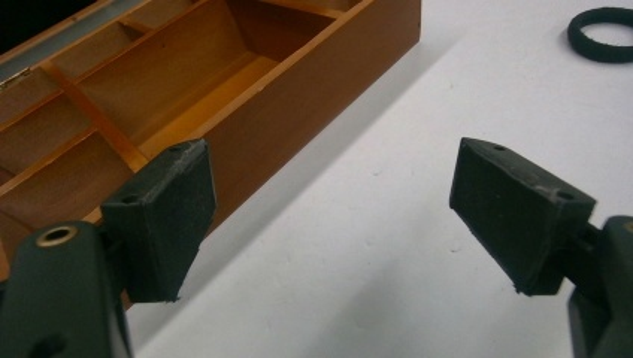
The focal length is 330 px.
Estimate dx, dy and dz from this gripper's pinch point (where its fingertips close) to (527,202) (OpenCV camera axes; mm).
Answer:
(44, 10, -34)

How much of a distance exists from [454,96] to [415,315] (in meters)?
0.133

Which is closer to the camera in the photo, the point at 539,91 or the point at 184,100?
the point at 539,91

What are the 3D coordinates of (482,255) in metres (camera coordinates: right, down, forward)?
(0.070, 0.032, 0.136)

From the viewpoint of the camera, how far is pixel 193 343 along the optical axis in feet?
0.470

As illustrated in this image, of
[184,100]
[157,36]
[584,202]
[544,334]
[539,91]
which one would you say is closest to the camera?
[584,202]

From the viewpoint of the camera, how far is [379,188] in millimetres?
169

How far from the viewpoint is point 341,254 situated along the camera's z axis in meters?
0.152

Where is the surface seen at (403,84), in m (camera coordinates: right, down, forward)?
(0.058, -0.063, 0.216)

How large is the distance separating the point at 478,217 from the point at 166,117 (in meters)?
0.228

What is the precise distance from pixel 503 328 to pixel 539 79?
14.6cm

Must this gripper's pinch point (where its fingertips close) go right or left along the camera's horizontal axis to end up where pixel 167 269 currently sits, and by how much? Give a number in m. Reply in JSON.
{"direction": "left", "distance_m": 0.039}

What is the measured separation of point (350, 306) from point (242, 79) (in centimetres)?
19.3

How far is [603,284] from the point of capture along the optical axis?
2.37 inches

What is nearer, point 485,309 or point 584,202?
point 584,202

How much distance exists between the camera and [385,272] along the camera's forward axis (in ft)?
0.465

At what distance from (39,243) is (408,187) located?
0.144m

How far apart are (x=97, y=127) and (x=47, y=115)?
2.01 inches

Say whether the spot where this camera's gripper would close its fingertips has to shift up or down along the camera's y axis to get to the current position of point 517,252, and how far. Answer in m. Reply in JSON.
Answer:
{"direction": "down", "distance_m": 0.023}

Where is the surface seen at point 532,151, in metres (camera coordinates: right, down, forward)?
(0.107, -0.014, 0.160)

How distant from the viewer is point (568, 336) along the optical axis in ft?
0.366

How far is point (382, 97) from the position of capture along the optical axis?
21.2 cm

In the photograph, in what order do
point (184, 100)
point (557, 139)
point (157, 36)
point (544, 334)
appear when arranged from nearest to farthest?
point (544, 334) → point (557, 139) → point (157, 36) → point (184, 100)

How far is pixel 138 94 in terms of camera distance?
0.751ft

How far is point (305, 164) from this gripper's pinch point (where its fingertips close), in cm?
8.6

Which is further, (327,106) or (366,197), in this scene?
(327,106)

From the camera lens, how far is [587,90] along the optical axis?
0.174 meters
